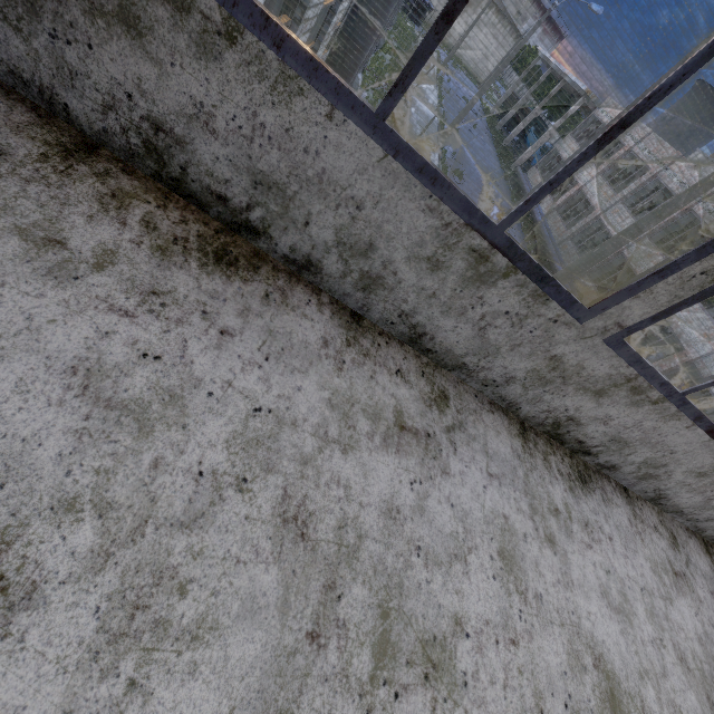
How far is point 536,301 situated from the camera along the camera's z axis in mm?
1920

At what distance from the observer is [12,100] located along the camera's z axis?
57.9 inches

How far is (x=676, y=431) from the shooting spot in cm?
256

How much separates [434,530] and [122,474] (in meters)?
1.32

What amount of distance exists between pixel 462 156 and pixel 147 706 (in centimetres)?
3188

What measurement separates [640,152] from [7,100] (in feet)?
111

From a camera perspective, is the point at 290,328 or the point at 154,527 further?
the point at 290,328

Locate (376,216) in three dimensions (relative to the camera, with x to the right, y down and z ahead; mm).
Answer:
(93, -664, 1693)

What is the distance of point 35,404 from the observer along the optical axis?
3.40ft

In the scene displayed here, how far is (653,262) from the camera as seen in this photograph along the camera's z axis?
19781 millimetres

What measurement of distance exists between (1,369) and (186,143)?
1.15 metres

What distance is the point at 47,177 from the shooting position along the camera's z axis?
4.58ft

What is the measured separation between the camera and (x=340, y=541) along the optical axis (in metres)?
1.39

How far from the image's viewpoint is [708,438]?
8.46ft

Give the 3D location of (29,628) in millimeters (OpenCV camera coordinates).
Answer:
(-762, 632, 831)

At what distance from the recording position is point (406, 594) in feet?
4.74

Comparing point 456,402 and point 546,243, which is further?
point 546,243

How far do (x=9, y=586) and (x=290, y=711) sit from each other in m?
0.82

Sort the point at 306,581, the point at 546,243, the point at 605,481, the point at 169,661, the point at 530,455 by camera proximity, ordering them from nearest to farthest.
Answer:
the point at 169,661 < the point at 306,581 < the point at 530,455 < the point at 605,481 < the point at 546,243

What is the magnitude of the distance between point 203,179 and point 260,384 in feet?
3.33

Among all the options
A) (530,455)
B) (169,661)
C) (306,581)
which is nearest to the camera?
(169,661)

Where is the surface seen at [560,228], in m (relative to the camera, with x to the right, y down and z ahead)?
(15.69, -9.93, 27.52)

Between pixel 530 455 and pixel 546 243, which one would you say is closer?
pixel 530 455
